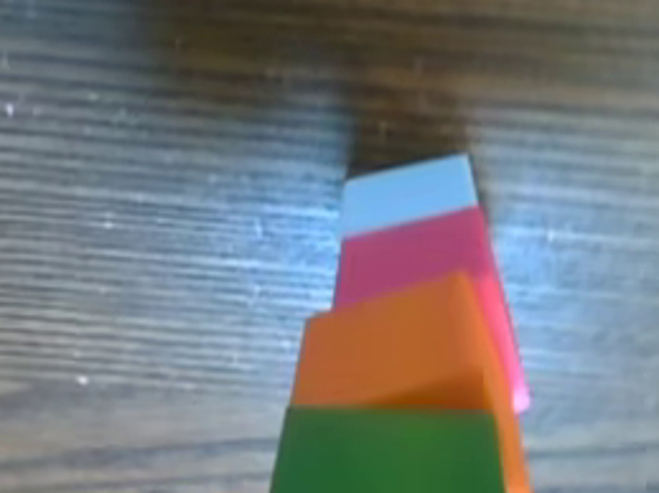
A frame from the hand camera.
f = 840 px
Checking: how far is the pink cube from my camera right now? About 5.3 inches.
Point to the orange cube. column 398, row 359
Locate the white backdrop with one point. I can't tell, because I don't see any white backdrop.
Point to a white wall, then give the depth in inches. There isn't a white wall in this view.
